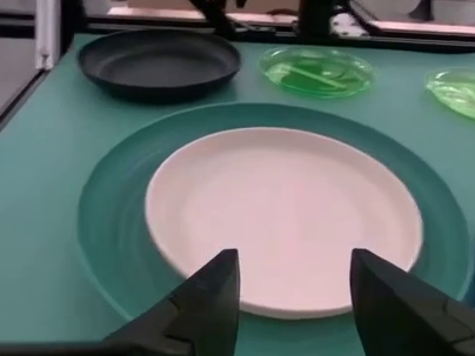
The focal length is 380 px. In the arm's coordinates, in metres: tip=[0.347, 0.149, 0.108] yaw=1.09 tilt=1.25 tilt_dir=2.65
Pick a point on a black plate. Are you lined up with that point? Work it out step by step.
Black plate: pixel (161, 66)
Going straight down, the gripper lands: below the picture
Gap right in the picture ≈ -0.138 m
Gap up in the picture ≈ 0.418 m
Picture right, in the arm's axes = (cos(yaw), sin(yaw)) = (cos(1.09), sin(1.09)) = (0.462, 0.887)
Picture up, in the arm's axes = (-sin(yaw), cos(yaw)) = (-0.887, 0.462)
Move = gap right × picture right + gap up × picture up = -0.138 × (0.462, 0.887) + 0.418 × (-0.887, 0.462) = (-0.435, 0.071) m
Goal = tip + move = (0.347, 0.149) + (-0.435, 0.071) = (-0.088, 0.220) m
Distance to move = √((-0.435)² + 0.071²) = 0.441 m
Lined up (within 0.02 m)? 0.441 ≥ 0.02, so no
